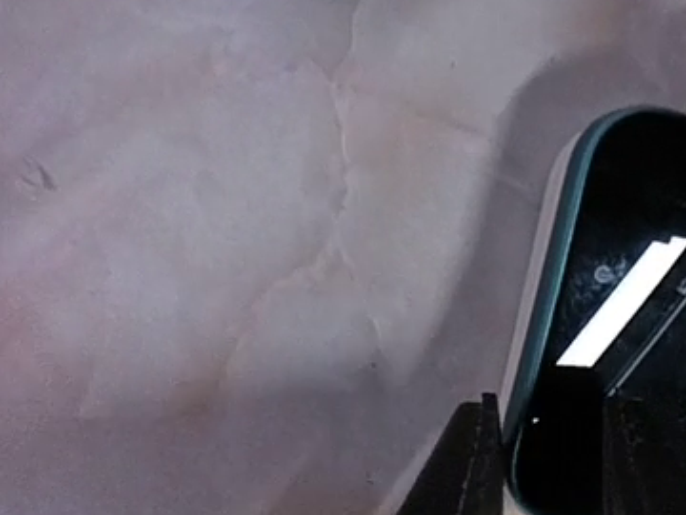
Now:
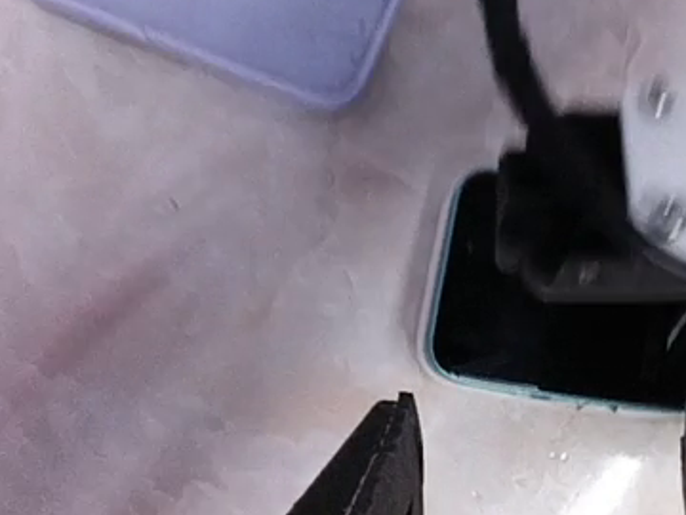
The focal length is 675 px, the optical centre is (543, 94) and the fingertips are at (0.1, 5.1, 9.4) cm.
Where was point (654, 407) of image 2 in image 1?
out of view
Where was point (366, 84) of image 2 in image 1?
out of view
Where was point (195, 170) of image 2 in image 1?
[81, 109]
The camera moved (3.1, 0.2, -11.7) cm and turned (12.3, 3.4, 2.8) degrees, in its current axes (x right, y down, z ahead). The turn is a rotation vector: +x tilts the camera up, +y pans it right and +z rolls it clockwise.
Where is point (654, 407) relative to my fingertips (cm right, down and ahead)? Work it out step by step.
Same point in image 1: out of view, so can't triangulate
Depth ≈ 21.4 cm
Right of the camera ≈ 3.9 cm
Down from the camera ≈ 10.8 cm
Offset = (right, down, depth) - fingertips = (3.9, 10.8, 21.4) - (0.1, 5.1, 9.4) = (3.8, 5.7, 12.0) cm
Between the fingers? no
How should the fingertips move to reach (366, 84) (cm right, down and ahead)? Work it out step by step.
Same point in image 1: out of view, so can't triangulate
Depth ≈ 24.1 cm
Right of the camera = (x - centre x) · depth / focal length = (366 - 543) · 24.1 / 675 = -6.3 cm
Down from the camera = (y - centre y) · depth / focal length = (84 - 94) · 24.1 / 675 = -0.4 cm
Offset = (right, down, depth) - fingertips = (-6.3, -0.4, 24.1) - (0.1, 5.1, 9.4) = (-6.4, -5.5, 14.7) cm
Between the fingers? no
